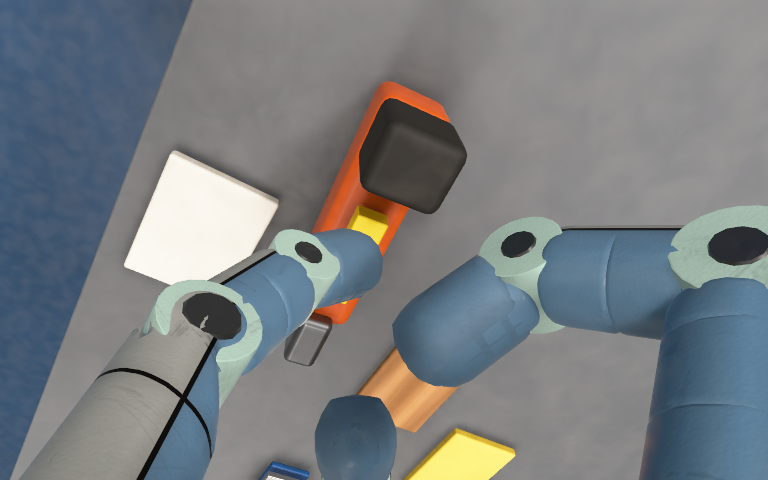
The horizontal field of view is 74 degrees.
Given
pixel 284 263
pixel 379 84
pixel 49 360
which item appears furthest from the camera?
pixel 49 360

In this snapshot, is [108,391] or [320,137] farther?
[320,137]

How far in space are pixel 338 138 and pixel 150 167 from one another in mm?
149

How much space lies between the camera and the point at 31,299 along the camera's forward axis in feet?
4.931

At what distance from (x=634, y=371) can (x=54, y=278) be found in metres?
1.530

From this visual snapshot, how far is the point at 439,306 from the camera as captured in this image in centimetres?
9.1

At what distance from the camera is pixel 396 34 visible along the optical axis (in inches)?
14.02

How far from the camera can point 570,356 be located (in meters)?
0.539

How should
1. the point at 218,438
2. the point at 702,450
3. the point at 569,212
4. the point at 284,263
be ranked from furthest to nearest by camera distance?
the point at 218,438
the point at 569,212
the point at 284,263
the point at 702,450

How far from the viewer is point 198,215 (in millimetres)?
410

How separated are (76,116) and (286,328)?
137.7cm

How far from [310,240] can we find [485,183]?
326 mm

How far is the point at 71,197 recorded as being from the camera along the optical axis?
4.385 feet

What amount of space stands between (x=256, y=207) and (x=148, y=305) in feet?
0.512

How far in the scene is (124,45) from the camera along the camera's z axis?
3.761 ft

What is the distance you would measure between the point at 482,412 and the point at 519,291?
531 millimetres

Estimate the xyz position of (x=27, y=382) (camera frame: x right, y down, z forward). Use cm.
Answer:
(-118.0, 47.2, 168.0)

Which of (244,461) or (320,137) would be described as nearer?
(320,137)

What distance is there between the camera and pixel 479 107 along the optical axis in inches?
15.26

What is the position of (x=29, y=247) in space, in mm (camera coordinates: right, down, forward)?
(-984, 21, 1409)

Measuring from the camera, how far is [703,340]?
0.062m

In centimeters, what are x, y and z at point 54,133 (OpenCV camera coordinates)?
(-80.7, -26.1, 124.4)

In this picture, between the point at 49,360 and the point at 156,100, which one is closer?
the point at 156,100
